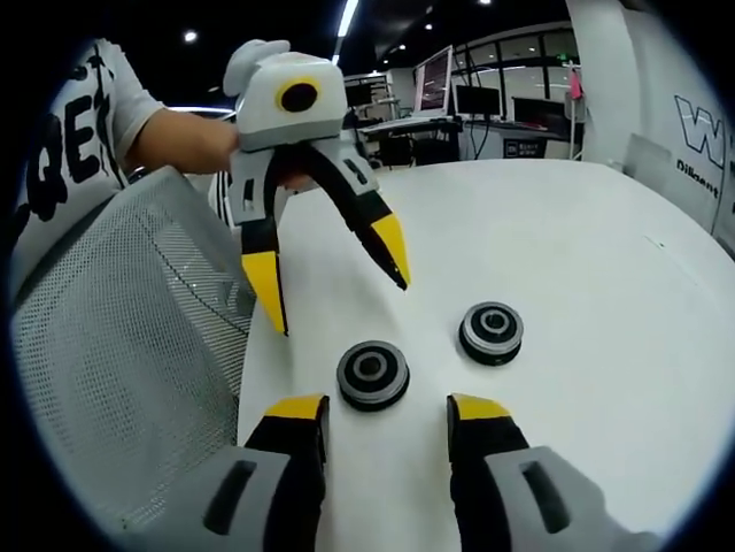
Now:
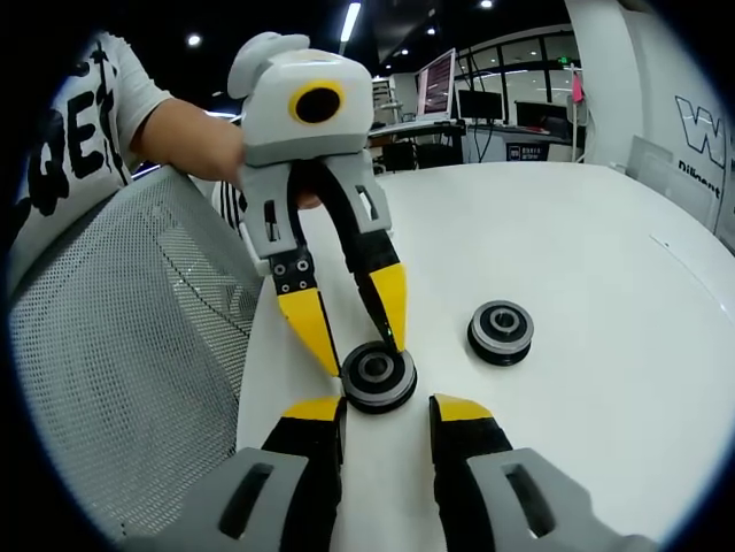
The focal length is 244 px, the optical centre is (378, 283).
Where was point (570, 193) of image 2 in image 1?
[566, 191]
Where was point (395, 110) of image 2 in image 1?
[392, 105]
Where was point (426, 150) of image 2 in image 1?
[423, 145]
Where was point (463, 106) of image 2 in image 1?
[460, 101]
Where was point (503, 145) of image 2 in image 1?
[500, 141]
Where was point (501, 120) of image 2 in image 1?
[498, 115]
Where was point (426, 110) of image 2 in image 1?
[423, 107]
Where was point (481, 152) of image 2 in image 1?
[478, 148]
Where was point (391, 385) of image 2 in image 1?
[384, 384]
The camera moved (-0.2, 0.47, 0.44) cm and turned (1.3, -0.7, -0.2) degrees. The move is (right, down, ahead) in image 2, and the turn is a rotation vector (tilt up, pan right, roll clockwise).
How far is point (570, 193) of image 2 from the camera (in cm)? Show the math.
Match in image 1: (566, 191)
Lens distortion: too large to triangulate
Depth ≈ 34.3 cm
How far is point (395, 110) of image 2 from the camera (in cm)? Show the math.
Match in image 1: (392, 105)
Lens distortion: too large to triangulate
Depth ≈ 335.5 cm
